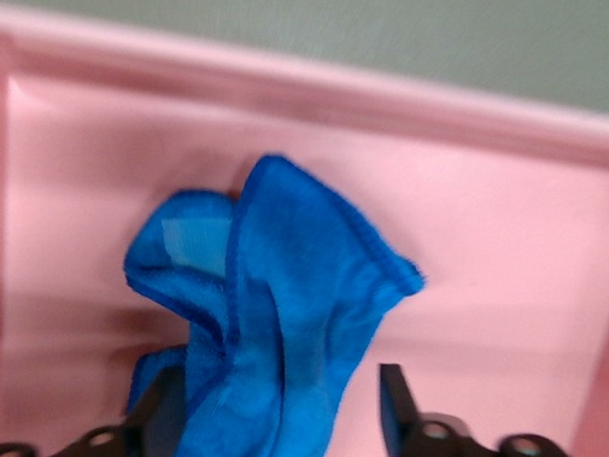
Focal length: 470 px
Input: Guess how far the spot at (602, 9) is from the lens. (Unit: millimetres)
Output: 199
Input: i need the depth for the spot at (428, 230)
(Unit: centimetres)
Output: 22.2
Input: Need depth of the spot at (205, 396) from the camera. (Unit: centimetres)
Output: 20.9
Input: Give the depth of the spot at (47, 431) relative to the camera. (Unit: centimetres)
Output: 23.7
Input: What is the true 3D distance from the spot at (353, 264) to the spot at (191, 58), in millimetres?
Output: 112
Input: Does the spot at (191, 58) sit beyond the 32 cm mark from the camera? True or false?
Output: False.
